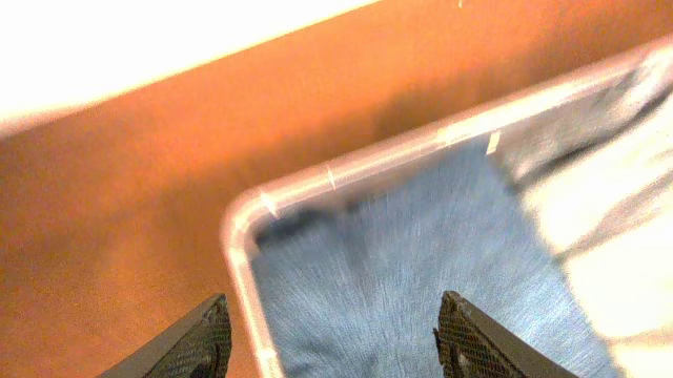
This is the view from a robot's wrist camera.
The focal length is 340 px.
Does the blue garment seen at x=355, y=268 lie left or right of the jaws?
It's right for the blue garment seen at x=355, y=268.
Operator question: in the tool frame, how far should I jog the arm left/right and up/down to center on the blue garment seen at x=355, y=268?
You'd move 0.5 in right and 2.5 in down.
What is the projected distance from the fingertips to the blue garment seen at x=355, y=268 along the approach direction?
The blue garment seen at x=355, y=268: 3.8 in.
